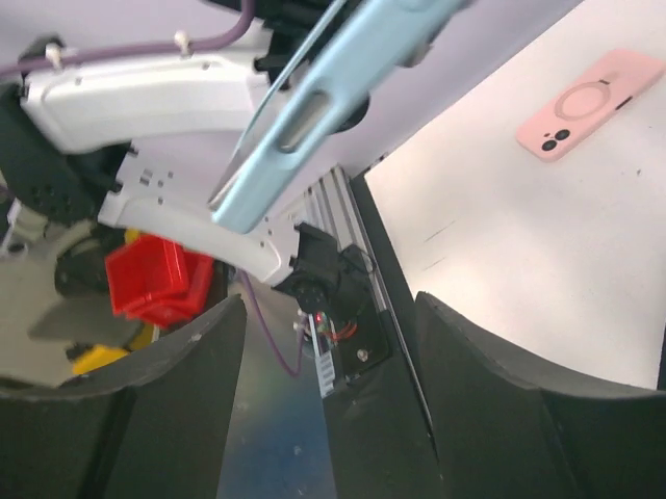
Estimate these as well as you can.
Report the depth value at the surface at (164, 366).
8.3 cm
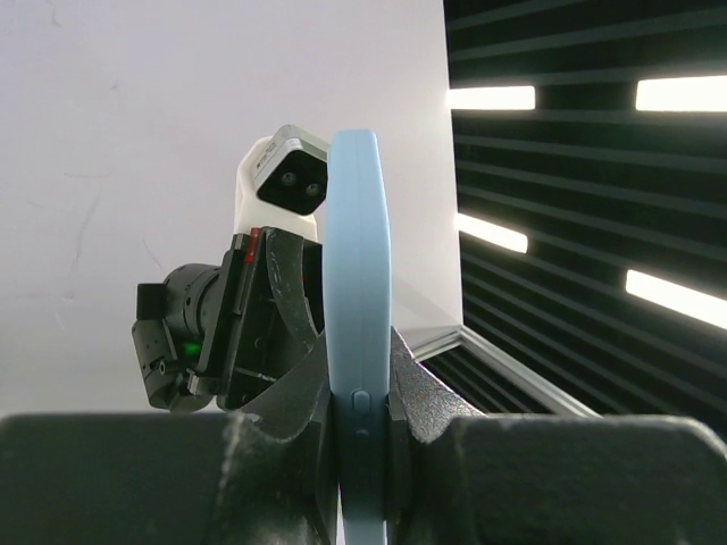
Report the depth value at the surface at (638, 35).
170.8 cm
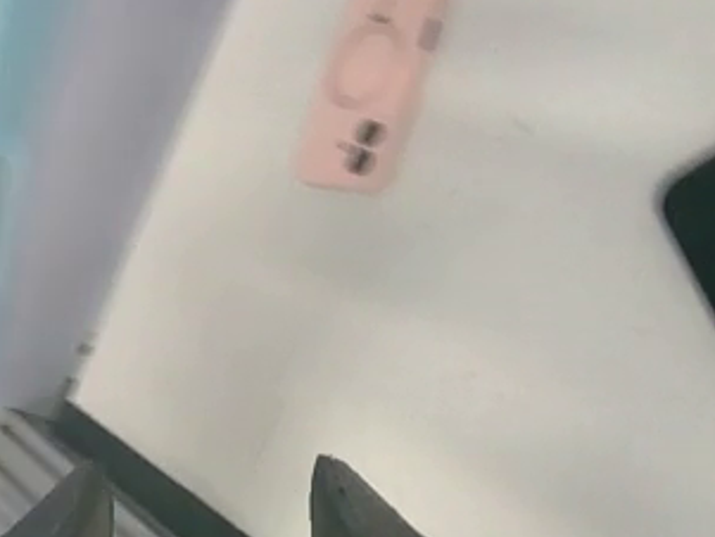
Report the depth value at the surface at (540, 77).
51.3 cm
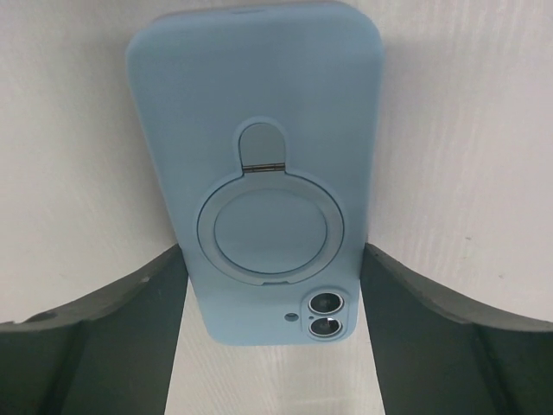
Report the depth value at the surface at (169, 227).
14.3 cm
